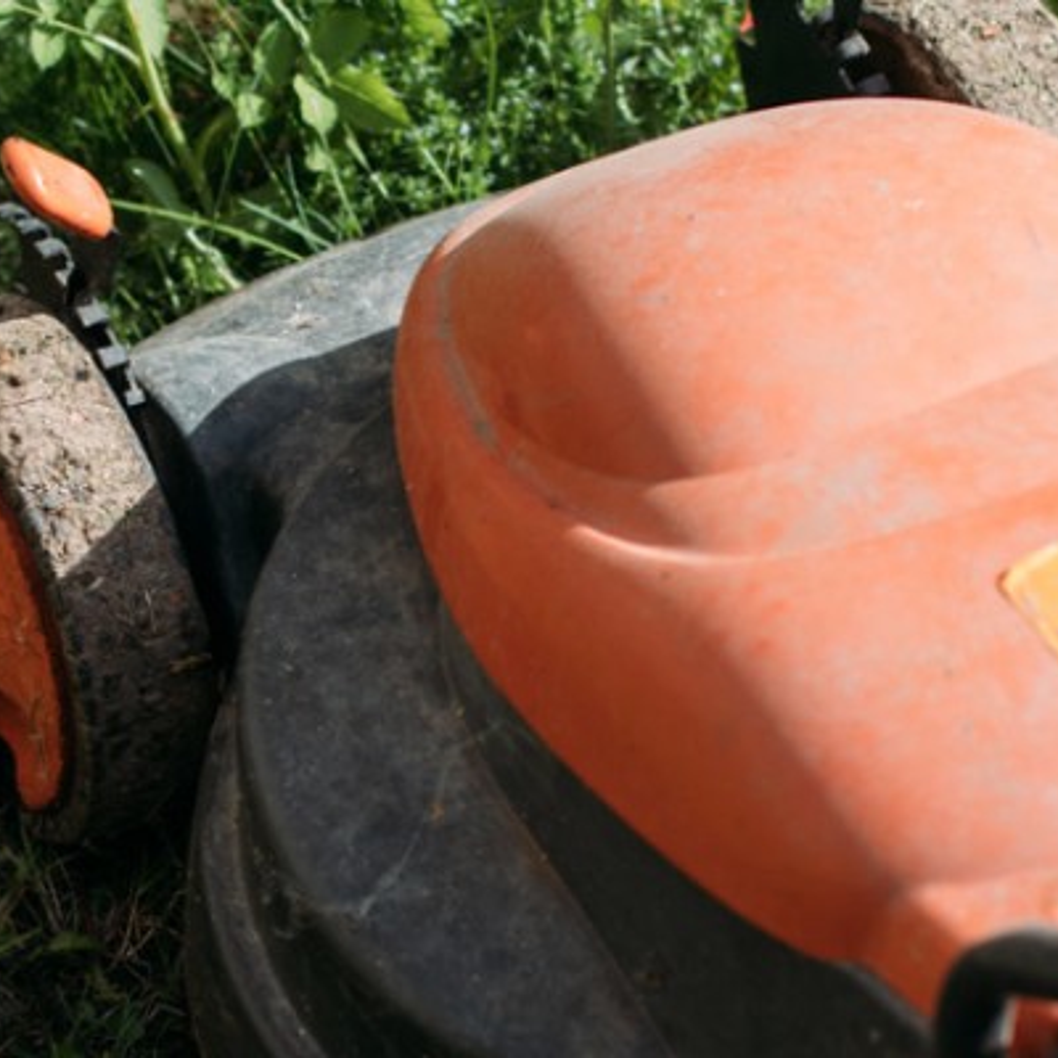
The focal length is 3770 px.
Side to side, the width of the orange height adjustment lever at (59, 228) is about 1.1 inches.
